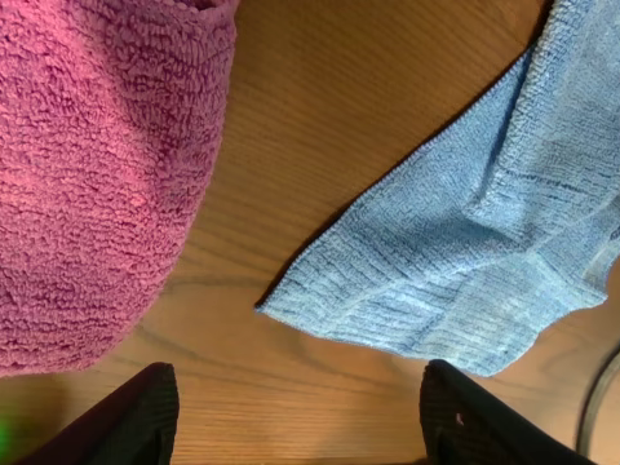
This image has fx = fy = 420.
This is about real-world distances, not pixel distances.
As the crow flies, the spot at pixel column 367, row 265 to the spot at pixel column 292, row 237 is 0.059 metres.
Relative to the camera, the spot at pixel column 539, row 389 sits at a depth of 0.494 metres.
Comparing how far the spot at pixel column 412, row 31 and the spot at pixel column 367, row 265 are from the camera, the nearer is the spot at pixel column 412, row 31.
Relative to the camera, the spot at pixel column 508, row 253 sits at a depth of 0.319 metres.
